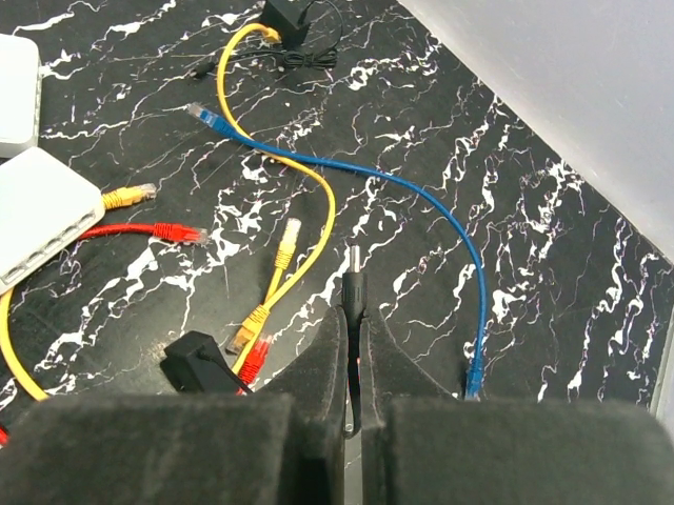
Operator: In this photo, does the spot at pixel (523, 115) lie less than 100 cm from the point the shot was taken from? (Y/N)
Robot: Y.
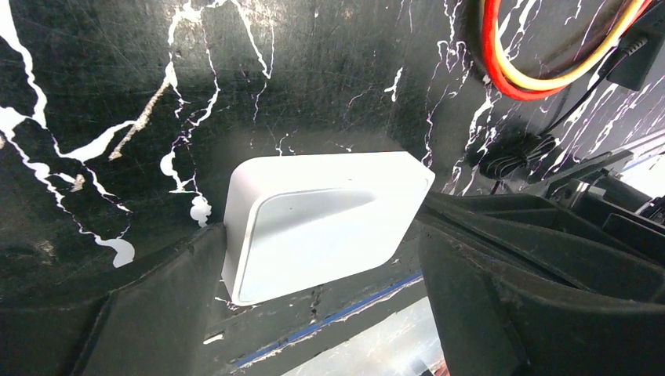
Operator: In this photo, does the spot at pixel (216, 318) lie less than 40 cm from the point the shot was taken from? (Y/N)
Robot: Y.
